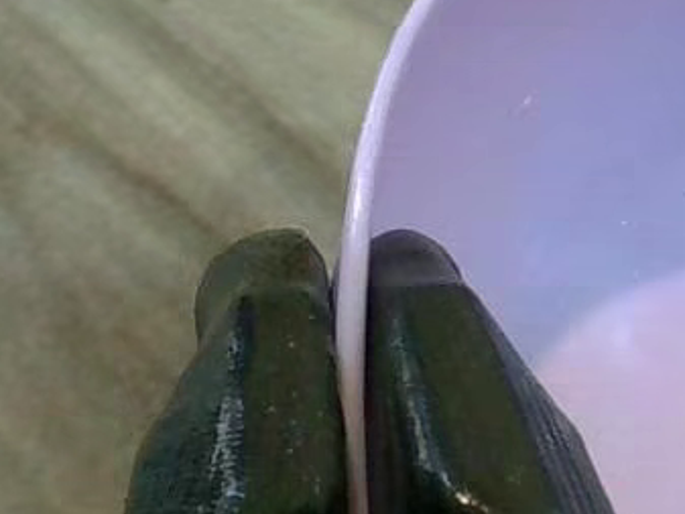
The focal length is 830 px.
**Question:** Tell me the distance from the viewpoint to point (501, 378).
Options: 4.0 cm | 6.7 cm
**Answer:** 6.7 cm

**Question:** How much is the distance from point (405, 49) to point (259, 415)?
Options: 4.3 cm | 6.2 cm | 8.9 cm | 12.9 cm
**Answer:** 4.3 cm

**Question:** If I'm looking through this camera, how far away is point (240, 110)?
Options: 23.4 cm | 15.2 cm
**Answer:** 23.4 cm

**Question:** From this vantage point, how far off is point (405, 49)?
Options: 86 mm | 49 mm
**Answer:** 86 mm

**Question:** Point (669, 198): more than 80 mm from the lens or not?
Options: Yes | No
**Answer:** Yes

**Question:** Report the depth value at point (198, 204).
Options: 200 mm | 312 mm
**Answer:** 200 mm

